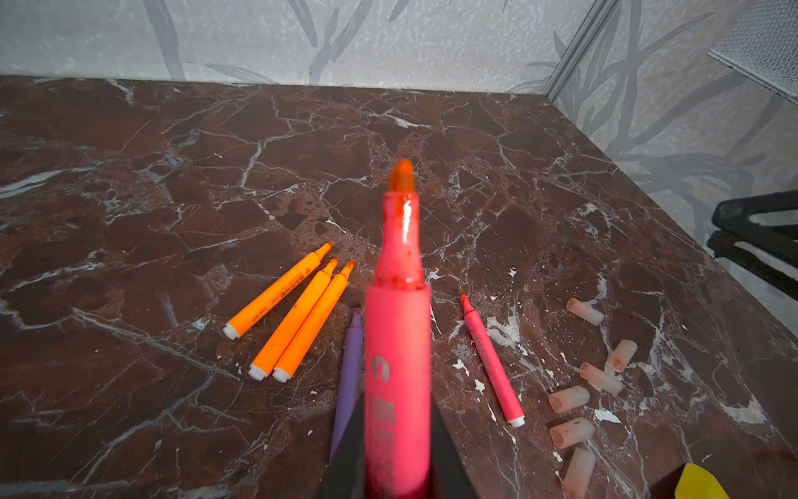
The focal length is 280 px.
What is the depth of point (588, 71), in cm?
66.2
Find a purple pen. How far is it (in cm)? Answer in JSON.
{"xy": [353, 345], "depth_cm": 24.1}
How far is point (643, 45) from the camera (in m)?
0.567
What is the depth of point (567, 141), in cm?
58.2
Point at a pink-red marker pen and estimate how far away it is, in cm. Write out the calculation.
Position in the image: (397, 293)
Edges: (365, 328), (430, 328)
Span in pixels = 430 - 365 = 65 px
True span ≈ 1.4 cm
Distance = focal length × true span / span in pixels = 280 × 1.4 / 65 = 6.0 cm
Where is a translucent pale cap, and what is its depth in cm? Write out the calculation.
Position in the image: (580, 309)
Edges: (567, 301), (601, 320)
Span in pixels = √((601 - 567)² + (320 - 301)²) = 39 px
True span ≈ 4.8 cm
Distance = focal length × true span / span in pixels = 280 × 4.8 / 39 = 34.5 cm
